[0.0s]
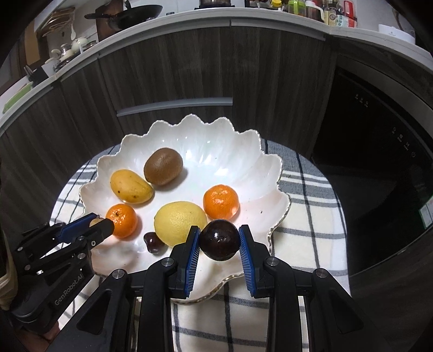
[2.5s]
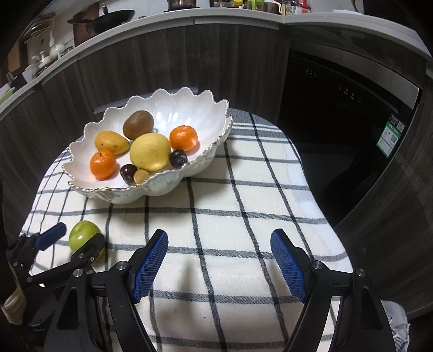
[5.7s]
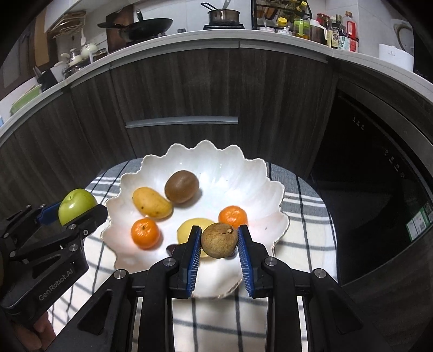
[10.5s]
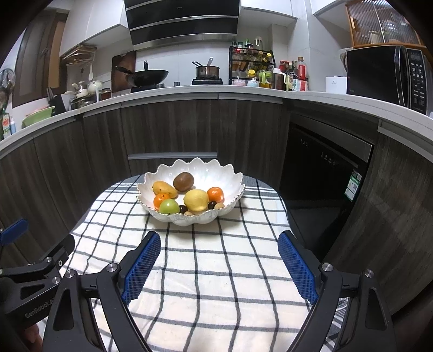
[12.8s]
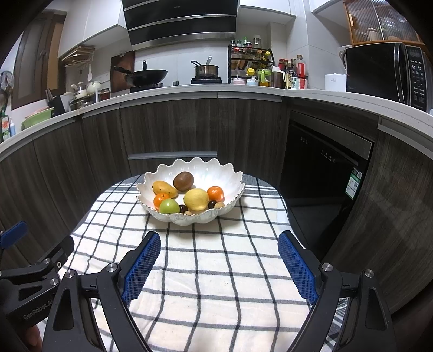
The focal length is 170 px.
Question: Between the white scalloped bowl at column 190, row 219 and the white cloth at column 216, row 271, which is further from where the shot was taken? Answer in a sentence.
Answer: The white scalloped bowl is deeper.

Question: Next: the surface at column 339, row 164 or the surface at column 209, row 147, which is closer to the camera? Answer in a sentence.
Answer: The surface at column 339, row 164 sits closer.

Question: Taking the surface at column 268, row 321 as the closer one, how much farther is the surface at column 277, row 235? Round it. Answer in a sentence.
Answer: The surface at column 277, row 235 is farther by 17 cm.

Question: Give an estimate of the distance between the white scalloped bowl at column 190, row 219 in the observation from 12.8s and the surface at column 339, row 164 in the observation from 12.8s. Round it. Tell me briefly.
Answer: Approximately 48 cm.

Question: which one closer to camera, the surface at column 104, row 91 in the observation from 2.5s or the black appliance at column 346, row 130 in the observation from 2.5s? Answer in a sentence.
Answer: The closer one is the black appliance at column 346, row 130 in the observation from 2.5s.

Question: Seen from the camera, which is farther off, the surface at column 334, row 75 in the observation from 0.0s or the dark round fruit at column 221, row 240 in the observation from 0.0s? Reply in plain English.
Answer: Probably the surface at column 334, row 75 in the observation from 0.0s.

